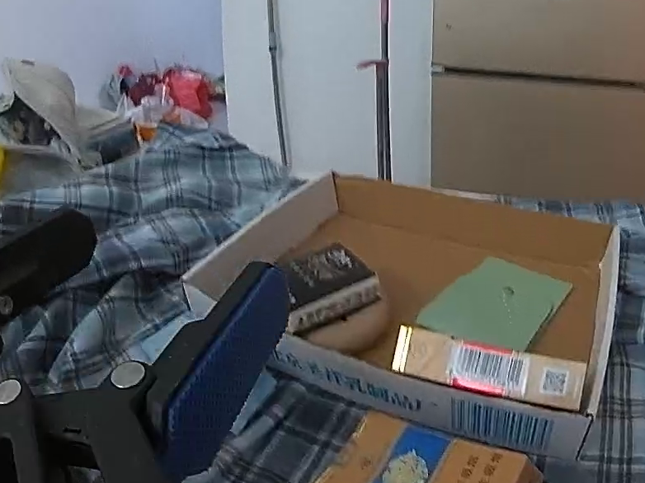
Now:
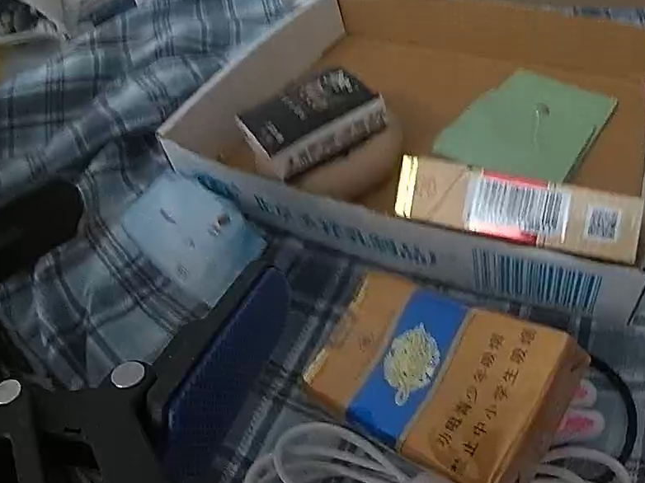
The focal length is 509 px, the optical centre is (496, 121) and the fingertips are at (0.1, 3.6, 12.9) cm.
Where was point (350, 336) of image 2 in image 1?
[353, 458]
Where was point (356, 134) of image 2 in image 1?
[354, 303]
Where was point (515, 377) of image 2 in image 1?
out of view
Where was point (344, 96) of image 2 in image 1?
[345, 271]
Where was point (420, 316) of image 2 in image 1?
[412, 444]
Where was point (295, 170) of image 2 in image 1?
[303, 327]
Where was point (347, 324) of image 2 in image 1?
[350, 449]
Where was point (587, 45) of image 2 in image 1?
[548, 237]
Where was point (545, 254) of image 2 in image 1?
[509, 403]
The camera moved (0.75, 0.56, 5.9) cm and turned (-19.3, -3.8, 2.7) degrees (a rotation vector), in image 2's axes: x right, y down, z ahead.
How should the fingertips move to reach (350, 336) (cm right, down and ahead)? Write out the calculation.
Match in image 1: (353, 458)
Lens distortion: too large to triangulate
Estimated depth ~ 15.9 cm
Right of the camera ~ -5.0 cm
Down from the camera ~ 7.4 cm
From the fingertips = (right, down, depth) - fingertips = (-5.0, 7.4, 15.9) - (0.1, 3.6, 12.9) = (-5.1, 3.8, 3.0) cm
Is that point where the fingertips would close? no
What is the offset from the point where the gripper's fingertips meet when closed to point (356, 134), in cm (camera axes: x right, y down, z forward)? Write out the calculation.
Match in image 1: (354, 303)
Lens distortion: too large to triangulate
Estimated depth ~ 24.2 cm
Right of the camera ~ -6.8 cm
Down from the camera ~ 0.7 cm
From the fingertips = (right, down, depth) - fingertips = (-6.8, 0.7, 24.2) - (0.1, 3.6, 12.9) = (-6.9, -2.9, 11.3) cm
Is that point where the fingertips would close? no
